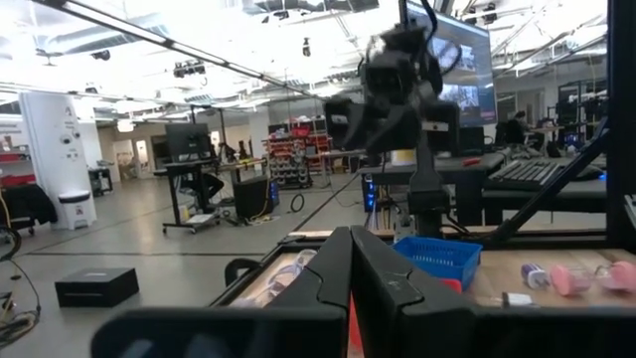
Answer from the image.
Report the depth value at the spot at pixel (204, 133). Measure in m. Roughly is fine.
Depth: 4.0 meters.
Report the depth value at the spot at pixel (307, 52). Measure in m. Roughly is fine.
Depth: 4.9 meters.
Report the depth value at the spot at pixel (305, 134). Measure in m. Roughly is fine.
Depth: 5.5 meters.
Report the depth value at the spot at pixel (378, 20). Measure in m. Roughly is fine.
Depth: 4.6 meters.
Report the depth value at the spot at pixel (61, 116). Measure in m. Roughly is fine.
Depth: 4.6 meters.
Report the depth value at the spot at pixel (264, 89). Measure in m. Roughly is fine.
Depth: 5.4 meters.
